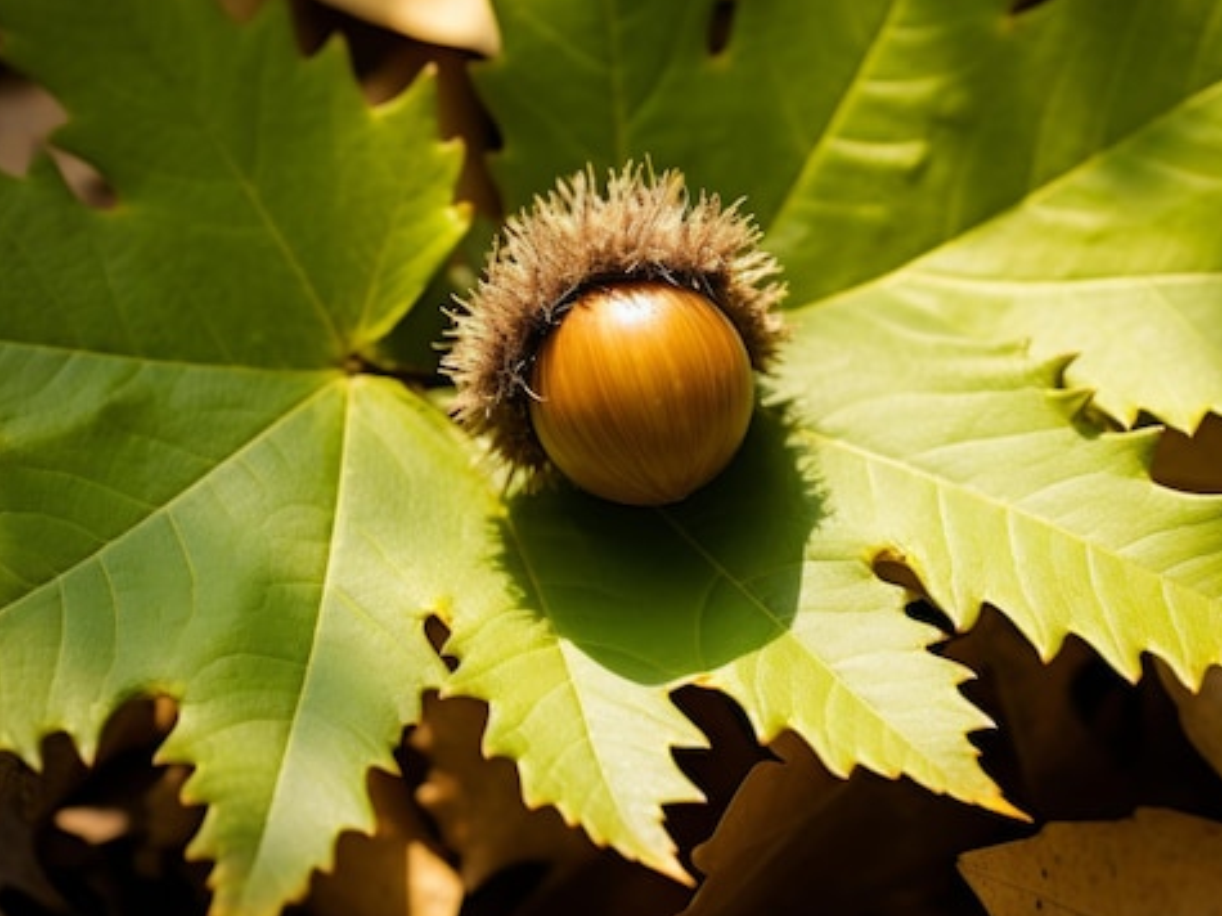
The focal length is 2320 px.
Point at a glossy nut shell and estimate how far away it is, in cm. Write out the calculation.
Location: (641, 392)
Edge pixels: (567, 477), (719, 310)
Size in pixels = sqrt((719 - 567)^2 + (477 - 310)^2) = 226 px
Actual size ≈ 2.2 cm
Depth = focal length * actual size / size in pixels = 2320 * 2.2 / 226 = 22.6 cm
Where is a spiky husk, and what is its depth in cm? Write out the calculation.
Location: (587, 261)
Edge pixels: (443, 364), (742, 214)
Size in pixels = sqrt((742 - 443)^2 + (364 - 214)^2) = 335 px
Actual size ≈ 3.3 cm
Depth = focal length * actual size / size in pixels = 2320 * 3.3 / 335 = 22.9 cm
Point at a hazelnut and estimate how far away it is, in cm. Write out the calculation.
Location: (618, 338)
Edge pixels: (513, 464), (729, 209)
Size in pixels = sqrt((729 - 513)^2 + (464 - 209)^2) = 334 px
Actual size ≈ 3.3 cm
Depth = focal length * actual size / size in pixels = 2320 * 3.3 / 334 = 22.9 cm
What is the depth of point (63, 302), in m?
0.236
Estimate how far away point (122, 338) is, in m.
0.238
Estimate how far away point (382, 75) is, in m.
0.290
